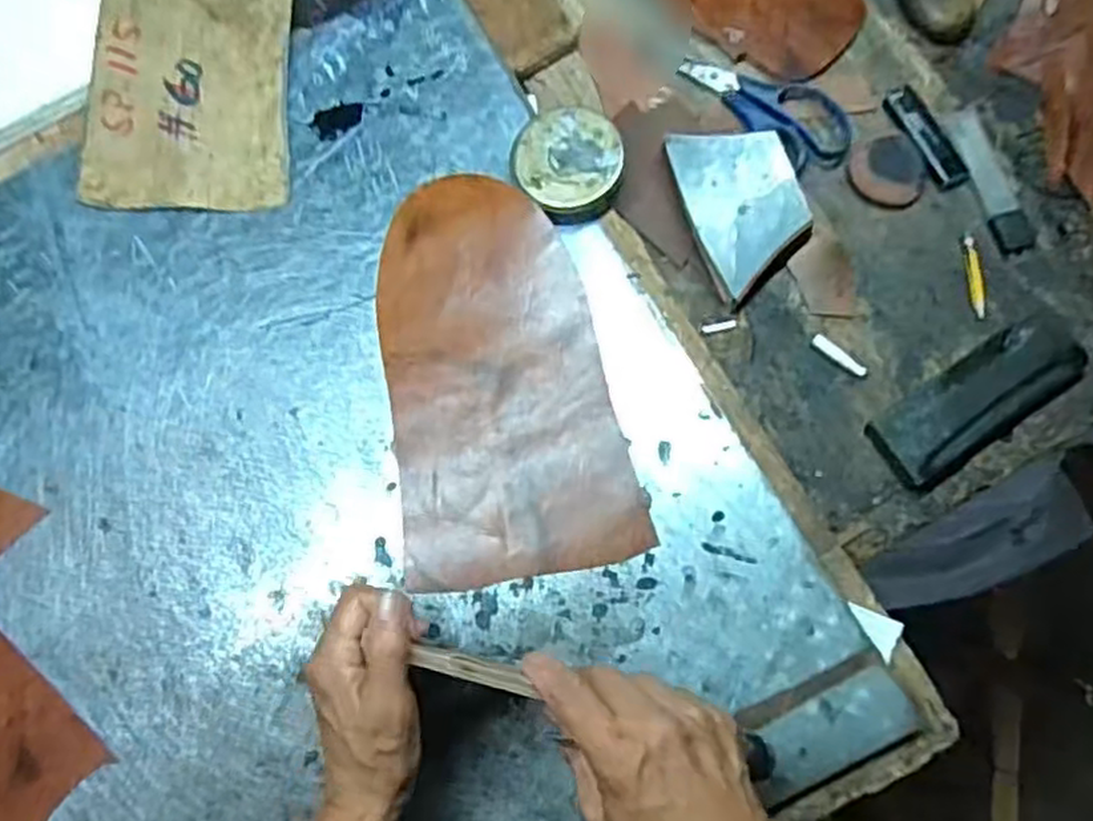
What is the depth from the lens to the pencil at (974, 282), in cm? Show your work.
Edge pixels: (968, 234), (981, 320)
Physical span across the line of sight ≈ 6.1 cm
Span in pixels = √((981 - 968)² + (320 - 234)²) = 87 px
Focal length ≈ 810 px
Depth = focal length · physical span / span in pixels = 810 · 6.1 / 87 = 56.8 cm
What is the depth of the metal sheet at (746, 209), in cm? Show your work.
Edge pixels: (670, 135), (741, 303)
Physical span across the line of sight ≈ 12.8 cm
Span in pixels = √((741 - 670)² + (303 - 135)²) = 182 px
Depth = focal length · physical span / span in pixels = 810 · 12.8 / 182 = 57.0 cm
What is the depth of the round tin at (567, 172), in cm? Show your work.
Edge pixels: (567, 107), (567, 223)
Physical span across the line of sight ≈ 8.1 cm
Span in pixels = 223 - 107 = 116 px
Depth = focal length · physical span / span in pixels = 810 · 8.1 / 116 = 56.6 cm
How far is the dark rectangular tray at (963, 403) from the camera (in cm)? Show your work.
Edge pixels: (886, 465), (1072, 334)
Physical span across the line of sight ≈ 15.3 cm
Span in pixels = √((1072 - 886)² + (465 - 334)²) = 228 px
Depth = focal length · physical span / span in pixels = 810 · 15.3 / 228 = 54.4 cm
